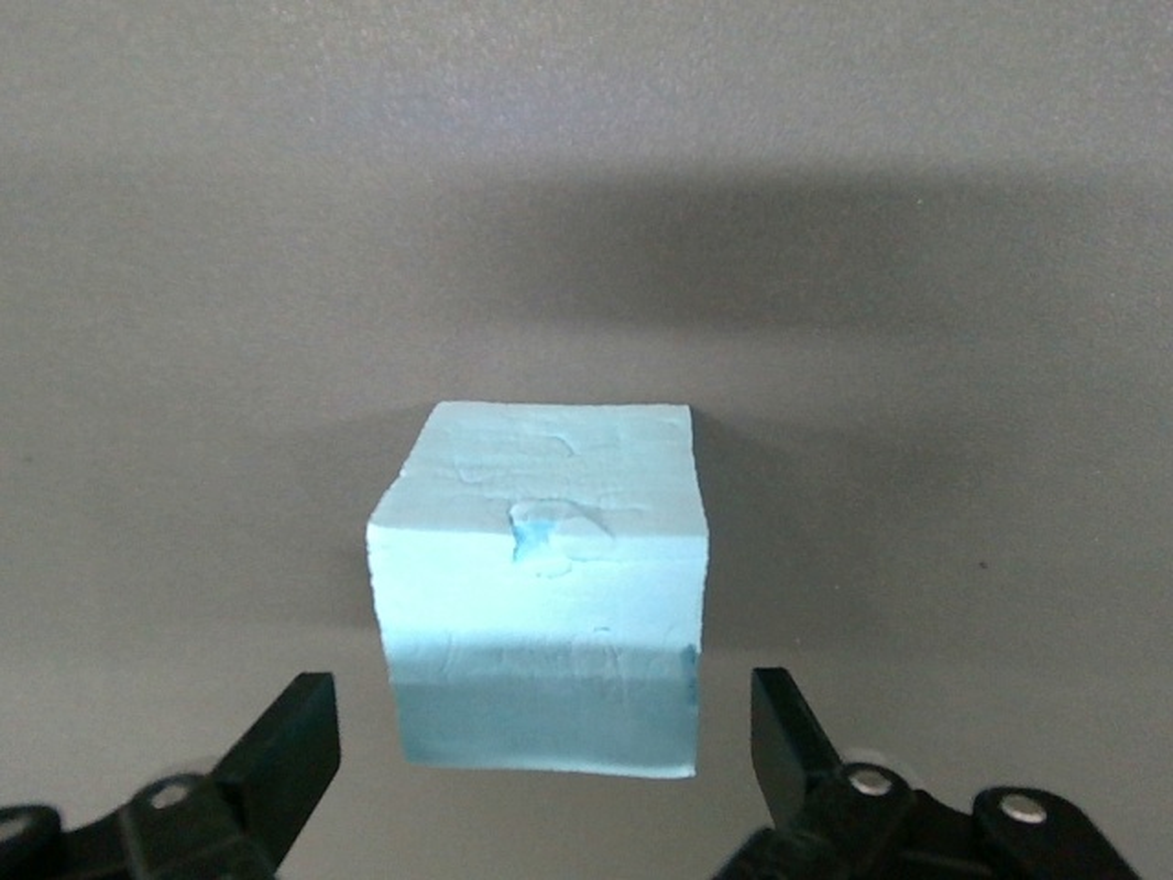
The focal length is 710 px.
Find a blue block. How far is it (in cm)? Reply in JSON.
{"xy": [543, 585], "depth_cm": 12.0}
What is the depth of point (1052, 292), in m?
0.15
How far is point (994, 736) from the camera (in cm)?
20.5
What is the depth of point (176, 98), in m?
0.14
